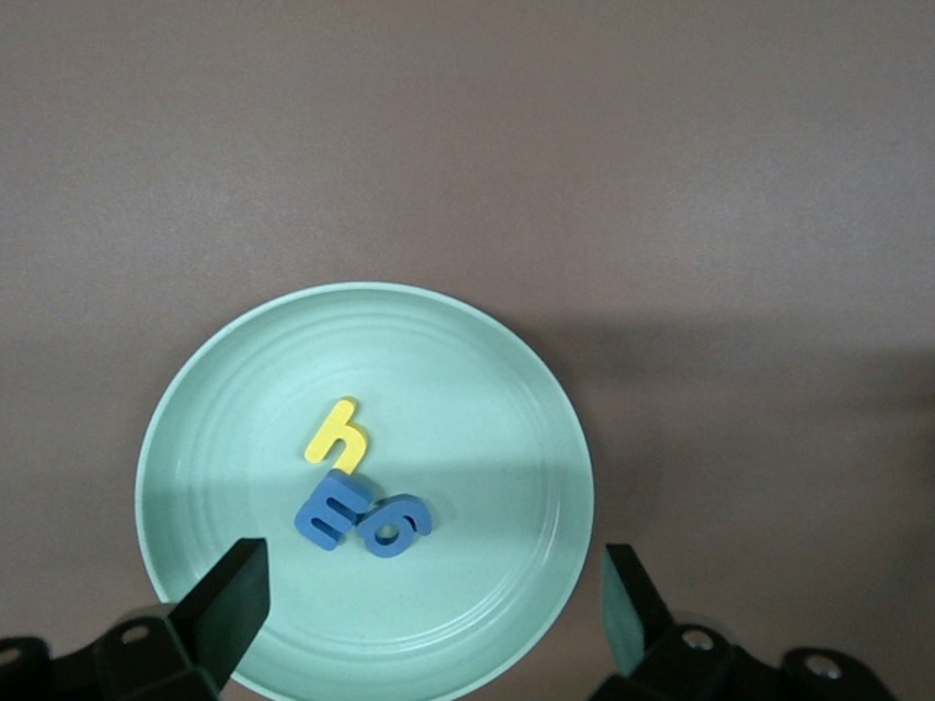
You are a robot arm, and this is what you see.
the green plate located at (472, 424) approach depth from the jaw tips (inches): 4.2
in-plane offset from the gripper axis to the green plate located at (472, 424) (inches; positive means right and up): (0.4, 0.8)
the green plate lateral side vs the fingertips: right
